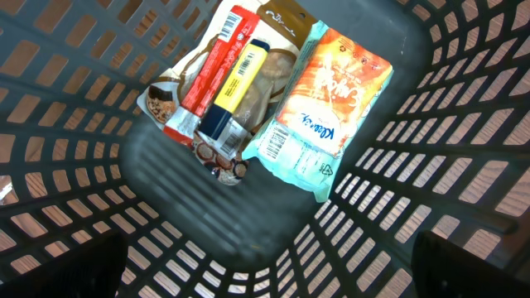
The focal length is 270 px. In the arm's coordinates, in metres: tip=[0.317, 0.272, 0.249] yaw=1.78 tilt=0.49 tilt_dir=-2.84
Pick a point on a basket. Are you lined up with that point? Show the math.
Basket: pixel (431, 124)
Where the gripper would land: (274, 183)
Error right in the picture: about 0.131 m
Error up in the picture: about 0.059 m
Picture right, in the arm's axes = (cos(yaw), sin(yaw)) = (cos(1.78), sin(1.78)) = (-0.208, 0.978)
Picture up, in the arm's axes = (-sin(yaw), cos(yaw)) = (-0.978, -0.208)
Move = error right * picture right + error up * picture up = 0.131 * (-0.208, 0.978) + 0.059 * (-0.978, -0.208) = (-0.085, 0.116) m
New position = tip + move = (0.317, 0.272) + (-0.085, 0.116) = (0.232, 0.388) m
Length of the move = sqrt((-0.085)^2 + 0.116^2) = 0.144 m
Lined up (within 0.02 m)? 0.144 >= 0.02, so no
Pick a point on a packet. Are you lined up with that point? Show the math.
Packet: pixel (326, 108)
Where the gripper would land: (274, 183)
Error right in the picture: about 0.040 m
Error up in the picture: about 0.066 m
Picture right, in the arm's axes = (cos(yaw), sin(yaw)) = (cos(1.78), sin(1.78)) = (-0.208, 0.978)
Picture up, in the arm's axes = (-sin(yaw), cos(yaw)) = (-0.978, -0.208)
Move = error right * picture right + error up * picture up = 0.040 * (-0.208, 0.978) + 0.066 * (-0.978, -0.208) = (-0.073, 0.025) m
New position = tip + move = (0.317, 0.272) + (-0.073, 0.025) = (0.244, 0.297) m
Length of the move = sqrt((-0.073)^2 + 0.025^2) = 0.077 m
Lined up (within 0.02 m)? 0.077 >= 0.02, so no
